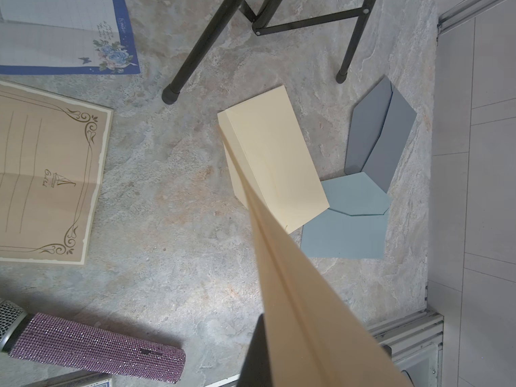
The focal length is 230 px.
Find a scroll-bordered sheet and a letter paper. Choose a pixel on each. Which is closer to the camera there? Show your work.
Scroll-bordered sheet: at (24, 170), depth ≈ 25.4 cm
Letter paper: at (274, 156), depth ≈ 38.4 cm
Comparison: 25.4 < 38.4
Closer: scroll-bordered sheet
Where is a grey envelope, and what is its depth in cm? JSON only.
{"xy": [380, 131], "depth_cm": 48.4}
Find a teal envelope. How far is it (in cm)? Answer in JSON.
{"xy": [349, 226], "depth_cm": 46.2}
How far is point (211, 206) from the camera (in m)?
0.345
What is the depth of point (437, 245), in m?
0.630
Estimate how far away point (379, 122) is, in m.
0.483
